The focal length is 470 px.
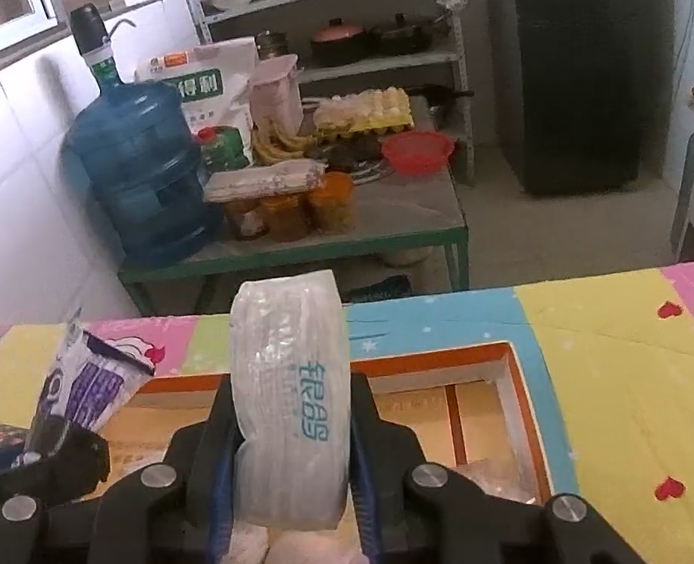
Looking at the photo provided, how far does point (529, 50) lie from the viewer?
1453 millimetres

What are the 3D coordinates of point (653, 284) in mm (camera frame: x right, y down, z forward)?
(247, 5, 314)

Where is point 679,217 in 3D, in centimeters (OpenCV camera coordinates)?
(110.8, -19.5, 123.4)

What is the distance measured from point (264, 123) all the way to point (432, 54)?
0.83 meters

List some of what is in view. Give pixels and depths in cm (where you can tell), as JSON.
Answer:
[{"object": "colourful cartoon tablecloth", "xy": [681, 417], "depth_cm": 22.6}, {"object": "box", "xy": [529, 417], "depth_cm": 22.7}, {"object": "small white tissue pack", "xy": [291, 402], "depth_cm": 9.6}, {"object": "blue water jug", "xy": [139, 174]}, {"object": "black fridge", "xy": [552, 7], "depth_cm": 134.1}]

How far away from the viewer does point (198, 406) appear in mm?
302

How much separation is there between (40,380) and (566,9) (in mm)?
1817

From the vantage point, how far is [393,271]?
5.345ft

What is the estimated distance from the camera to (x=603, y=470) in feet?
0.72

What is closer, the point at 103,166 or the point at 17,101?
the point at 17,101

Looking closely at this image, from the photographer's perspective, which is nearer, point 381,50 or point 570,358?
point 570,358

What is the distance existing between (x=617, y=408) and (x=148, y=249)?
101.3 centimetres

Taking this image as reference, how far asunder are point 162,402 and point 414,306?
0.20m

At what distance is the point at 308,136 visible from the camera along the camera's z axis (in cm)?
132.0

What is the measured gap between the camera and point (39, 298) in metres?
0.76

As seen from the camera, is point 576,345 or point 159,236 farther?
point 159,236

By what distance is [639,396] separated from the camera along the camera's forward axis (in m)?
0.25

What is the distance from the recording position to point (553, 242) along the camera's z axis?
1.61m
